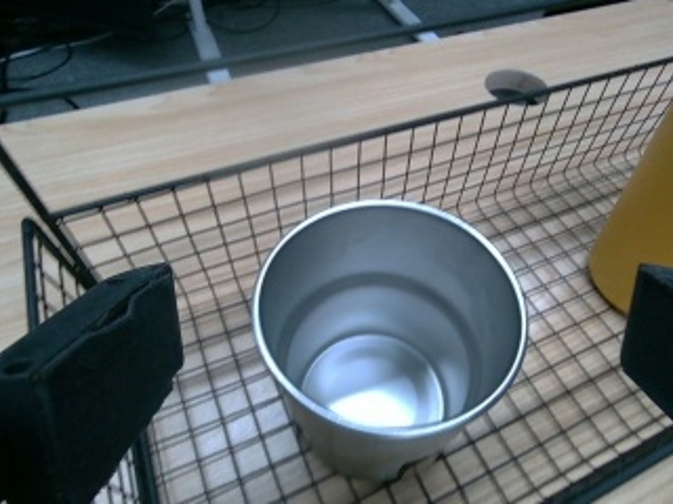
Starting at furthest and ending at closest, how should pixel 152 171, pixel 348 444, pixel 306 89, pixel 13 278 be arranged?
pixel 306 89 → pixel 152 171 → pixel 13 278 → pixel 348 444

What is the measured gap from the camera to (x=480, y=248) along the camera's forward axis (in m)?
0.147

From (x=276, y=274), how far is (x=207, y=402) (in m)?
0.084

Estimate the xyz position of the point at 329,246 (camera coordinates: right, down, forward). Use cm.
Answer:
(-0.2, -0.2, 16.3)

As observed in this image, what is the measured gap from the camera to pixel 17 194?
27.0 centimetres

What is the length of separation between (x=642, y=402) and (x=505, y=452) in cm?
7.0

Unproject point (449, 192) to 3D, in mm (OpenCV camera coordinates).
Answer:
(69, -36, 274)

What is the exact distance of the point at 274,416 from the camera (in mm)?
192

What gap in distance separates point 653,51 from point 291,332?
414mm

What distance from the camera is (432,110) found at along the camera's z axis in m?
0.326

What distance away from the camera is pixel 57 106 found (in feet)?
4.567

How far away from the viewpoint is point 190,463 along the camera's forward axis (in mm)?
181

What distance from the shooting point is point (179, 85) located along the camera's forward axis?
4.826 ft

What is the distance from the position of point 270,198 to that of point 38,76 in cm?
158.7

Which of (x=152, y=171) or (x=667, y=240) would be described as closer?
(x=667, y=240)

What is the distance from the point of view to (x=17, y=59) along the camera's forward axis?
1.522 m

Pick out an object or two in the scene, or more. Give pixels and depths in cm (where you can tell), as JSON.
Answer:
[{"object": "basket", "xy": [228, 211]}, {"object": "silver cup", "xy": [390, 328], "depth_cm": 20.5}]

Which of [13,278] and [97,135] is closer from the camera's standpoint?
[13,278]
